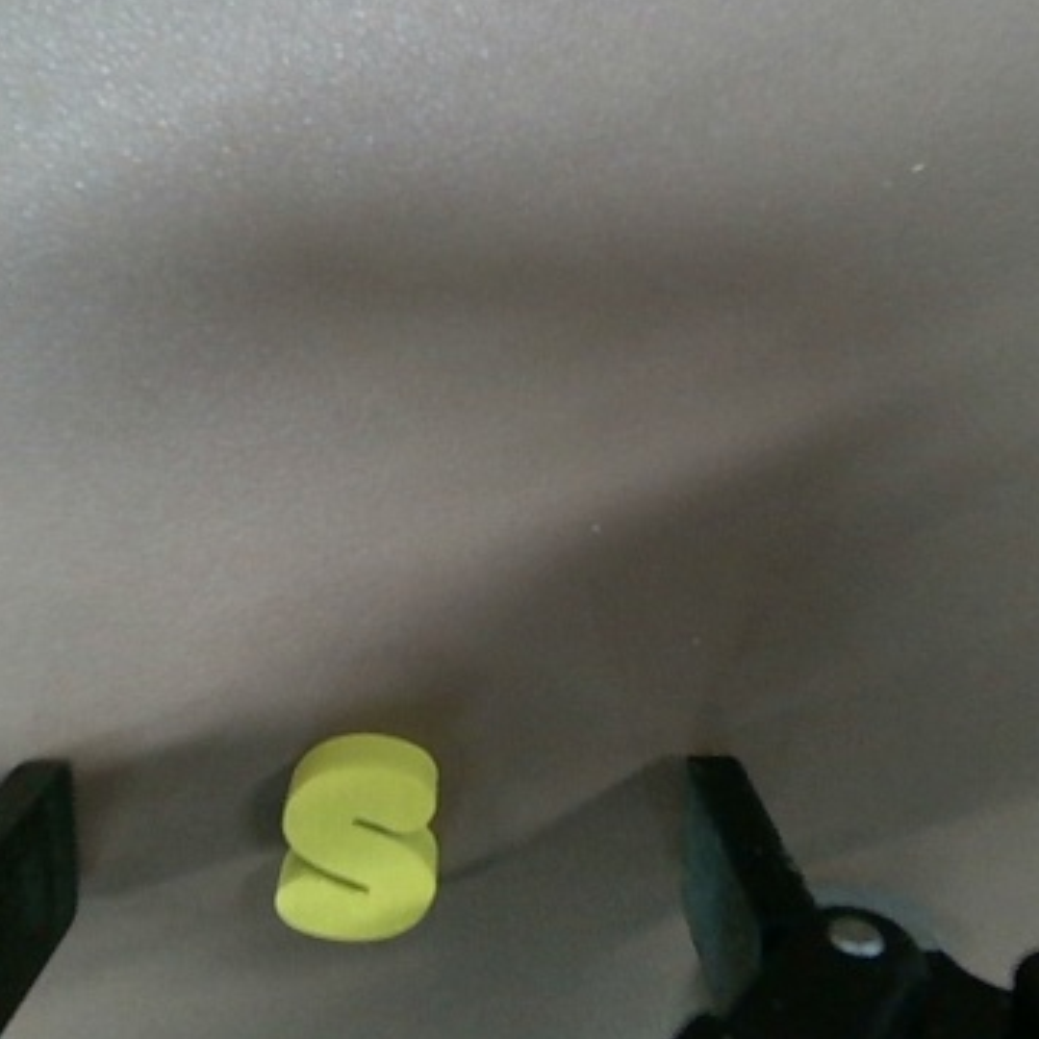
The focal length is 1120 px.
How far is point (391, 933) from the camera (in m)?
0.141
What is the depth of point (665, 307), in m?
0.134
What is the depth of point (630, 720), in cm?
14.4
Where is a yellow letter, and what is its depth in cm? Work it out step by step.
Location: (362, 798)
Edge pixels: (351, 938), (370, 734)
Span in the image = sqrt((370 - 351)^2 + (938 - 734)^2) = 205 px
Real span ≈ 2.6 cm
Distance = focal length * real span / span in the image = 1120 * 2.6 / 205 = 14.2 cm
